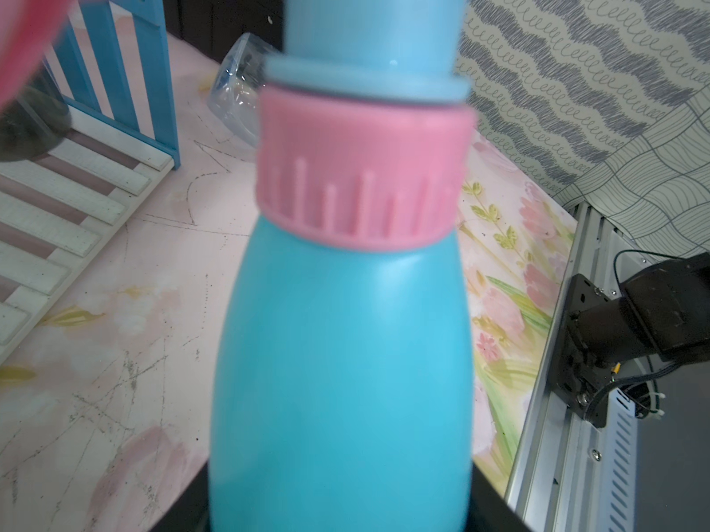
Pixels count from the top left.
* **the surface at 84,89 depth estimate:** 238 mm
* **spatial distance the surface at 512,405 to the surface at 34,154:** 479 mm
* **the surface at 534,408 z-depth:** 333 mm
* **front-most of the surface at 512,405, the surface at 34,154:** The surface at 34,154
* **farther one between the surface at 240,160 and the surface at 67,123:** The surface at 240,160
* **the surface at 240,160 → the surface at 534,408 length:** 405 mm
